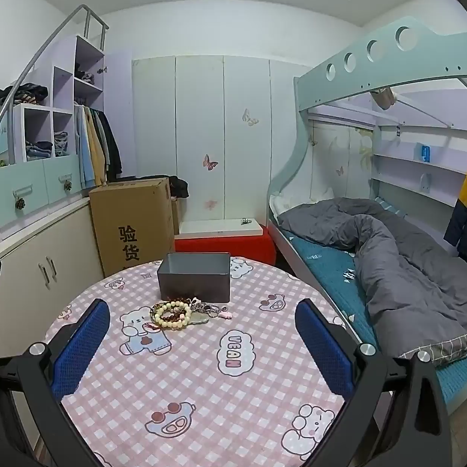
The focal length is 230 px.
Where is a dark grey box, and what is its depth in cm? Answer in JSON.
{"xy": [186, 275], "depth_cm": 43.9}
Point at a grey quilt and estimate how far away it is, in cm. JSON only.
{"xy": [399, 275], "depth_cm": 63.4}
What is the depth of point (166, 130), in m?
1.744
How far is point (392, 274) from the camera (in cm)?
64.7
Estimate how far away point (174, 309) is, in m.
0.427
